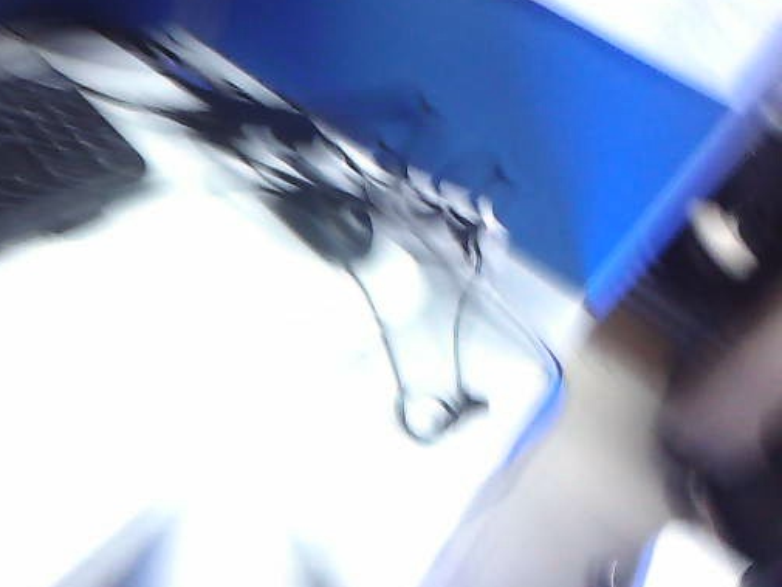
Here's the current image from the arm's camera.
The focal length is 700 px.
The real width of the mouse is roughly 52mm.
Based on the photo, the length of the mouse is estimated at 77mm.
